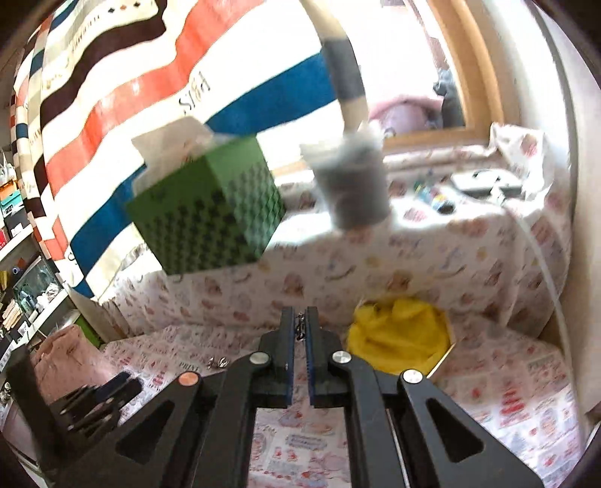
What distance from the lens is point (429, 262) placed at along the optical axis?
0.22 metres

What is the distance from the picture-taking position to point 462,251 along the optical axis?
200 millimetres

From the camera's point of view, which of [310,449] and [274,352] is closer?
[274,352]

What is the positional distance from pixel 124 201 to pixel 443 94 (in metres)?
0.56

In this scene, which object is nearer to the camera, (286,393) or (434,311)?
(286,393)

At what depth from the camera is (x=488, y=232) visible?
18.2cm

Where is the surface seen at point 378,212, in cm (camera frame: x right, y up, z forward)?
(8.5, 4.4, 23.5)

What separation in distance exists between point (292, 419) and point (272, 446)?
0.04 metres

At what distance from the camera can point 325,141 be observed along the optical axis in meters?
0.19

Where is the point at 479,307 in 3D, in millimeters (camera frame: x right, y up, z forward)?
(248, -75, 239)

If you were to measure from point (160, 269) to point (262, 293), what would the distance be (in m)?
0.20

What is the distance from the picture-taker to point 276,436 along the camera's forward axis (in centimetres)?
19.7

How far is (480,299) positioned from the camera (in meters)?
0.23

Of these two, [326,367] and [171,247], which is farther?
[171,247]

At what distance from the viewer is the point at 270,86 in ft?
0.67

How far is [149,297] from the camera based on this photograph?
1.337 feet

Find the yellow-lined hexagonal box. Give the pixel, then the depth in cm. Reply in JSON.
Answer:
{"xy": [398, 334], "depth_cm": 24.5}

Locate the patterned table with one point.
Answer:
(506,393)

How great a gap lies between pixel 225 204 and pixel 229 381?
18.4 cm
